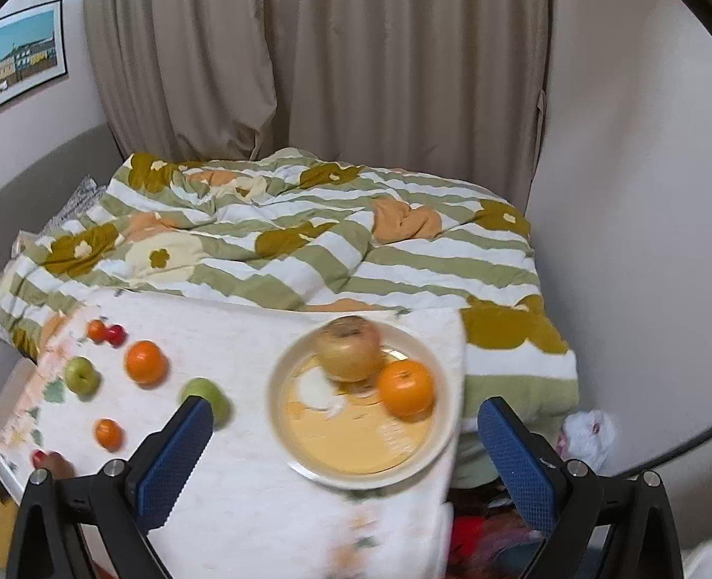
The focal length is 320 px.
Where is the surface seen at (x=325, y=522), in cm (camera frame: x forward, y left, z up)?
(23.2, 2.6, -21.4)

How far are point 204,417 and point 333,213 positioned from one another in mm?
892

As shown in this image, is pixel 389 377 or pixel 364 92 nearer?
pixel 389 377

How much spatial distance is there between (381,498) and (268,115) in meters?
1.34

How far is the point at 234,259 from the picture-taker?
807mm

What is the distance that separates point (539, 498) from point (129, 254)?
1.06 meters

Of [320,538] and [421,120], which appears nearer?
[320,538]

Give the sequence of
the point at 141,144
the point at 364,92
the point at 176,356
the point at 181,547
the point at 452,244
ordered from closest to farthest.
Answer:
the point at 181,547, the point at 176,356, the point at 452,244, the point at 364,92, the point at 141,144

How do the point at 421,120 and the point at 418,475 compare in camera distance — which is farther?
the point at 421,120

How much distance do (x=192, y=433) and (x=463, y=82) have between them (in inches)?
54.45

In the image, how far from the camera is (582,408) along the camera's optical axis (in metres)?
0.62

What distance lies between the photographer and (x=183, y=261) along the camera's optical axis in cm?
79.5

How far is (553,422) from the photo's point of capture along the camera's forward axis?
0.51 m

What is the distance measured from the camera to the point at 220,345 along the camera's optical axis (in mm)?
383

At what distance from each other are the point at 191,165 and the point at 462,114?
1.23 metres

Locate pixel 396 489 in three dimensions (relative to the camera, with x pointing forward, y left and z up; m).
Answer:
(0.255, -0.041, -0.190)

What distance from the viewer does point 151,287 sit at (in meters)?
0.73

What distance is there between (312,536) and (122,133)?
1.93 metres

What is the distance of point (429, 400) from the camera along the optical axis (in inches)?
11.45

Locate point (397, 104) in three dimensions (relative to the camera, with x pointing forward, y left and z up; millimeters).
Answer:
(1154, -179, 780)

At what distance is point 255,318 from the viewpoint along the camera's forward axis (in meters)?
0.42

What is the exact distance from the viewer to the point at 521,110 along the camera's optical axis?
40.42 inches

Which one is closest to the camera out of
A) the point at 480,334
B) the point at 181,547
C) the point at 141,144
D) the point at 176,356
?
the point at 181,547
